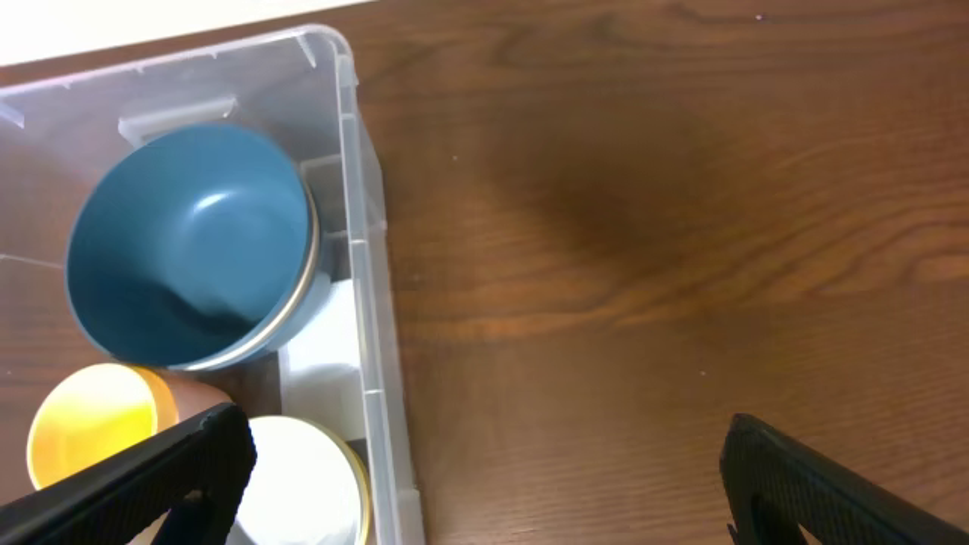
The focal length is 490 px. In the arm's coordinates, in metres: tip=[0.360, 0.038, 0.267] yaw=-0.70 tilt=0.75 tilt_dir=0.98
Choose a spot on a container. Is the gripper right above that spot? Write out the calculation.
Container: at (270, 82)
Going straight down, the gripper lands at: (521, 437)
Offset right in the image ≈ -0.160 m
Offset up in the image ≈ 0.226 m
Image right, in the arm's axes = (cos(yaw), sin(yaw)) = (cos(-0.70), sin(-0.70)) = (0.765, -0.644)
Image up, in the arm's axes = (-sin(yaw), cos(yaw)) = (0.644, 0.765)
Move = offset right × image right + offset up × image up = -0.160 × (0.765, -0.644) + 0.226 × (0.644, 0.765) = (0.023, 0.276) m
New position = tip + move = (0.360, 0.038) + (0.023, 0.276) = (0.383, 0.314) m
Distance to move = √(0.023² + 0.276²) = 0.277 m
Lined up (within 0.02 m)? 0.277 ≥ 0.02, so no
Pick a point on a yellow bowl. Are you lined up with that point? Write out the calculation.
Yellow bowl: at (109, 407)
Going straight down, the gripper lands at: (521, 437)
Offset right in the image ≈ -0.246 m
Offset up in the image ≈ 0.016 m
Image right, in the arm's axes = (cos(yaw), sin(yaw)) = (cos(-0.70), sin(-0.70)) = (0.765, -0.644)
Image up, in the arm's axes = (-sin(yaw), cos(yaw)) = (0.644, 0.765)
Move = offset right × image right + offset up × image up = -0.246 × (0.765, -0.644) + 0.016 × (0.644, 0.765) = (-0.178, 0.171) m
New position = tip + move = (0.360, 0.038) + (-0.178, 0.171) = (0.182, 0.209) m
Distance to move = √((-0.178)² + 0.171²) = 0.247 m
Lined up (within 0.02 m)? 0.247 ≥ 0.02, so no
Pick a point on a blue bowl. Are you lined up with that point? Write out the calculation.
Blue bowl: at (200, 279)
Going straight down, the gripper lands at: (521, 437)
Offset right in the image ≈ -0.244 m
Offset up in the image ≈ 0.114 m
Image right, in the arm's axes = (cos(yaw), sin(yaw)) = (cos(-0.70), sin(-0.70)) = (0.765, -0.644)
Image up, in the arm's axes = (-sin(yaw), cos(yaw)) = (0.644, 0.765)
Move = offset right × image right + offset up × image up = -0.244 × (0.765, -0.644) + 0.114 × (0.644, 0.765) = (-0.113, 0.244) m
New position = tip + move = (0.360, 0.038) + (-0.113, 0.244) = (0.247, 0.282) m
Distance to move = √((-0.113)² + 0.244²) = 0.269 m
Lined up (within 0.02 m)? 0.269 ≥ 0.02, so no
